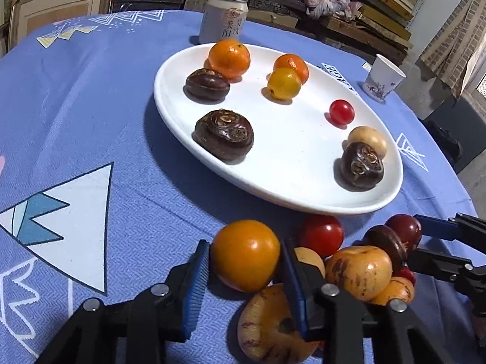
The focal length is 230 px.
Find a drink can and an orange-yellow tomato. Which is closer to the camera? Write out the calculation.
Drink can: at (223, 17), depth ≈ 26.4 cm
Orange-yellow tomato: at (245, 254), depth ≈ 10.6 cm
Comparison: 10.6 < 26.4
Answer: orange-yellow tomato
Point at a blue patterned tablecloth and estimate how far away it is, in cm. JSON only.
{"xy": [58, 111], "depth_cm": 16.2}
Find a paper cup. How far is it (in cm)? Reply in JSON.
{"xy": [383, 79], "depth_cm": 35.7}
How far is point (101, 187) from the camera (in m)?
0.14
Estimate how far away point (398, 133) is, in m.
0.34
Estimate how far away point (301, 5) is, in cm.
97.7
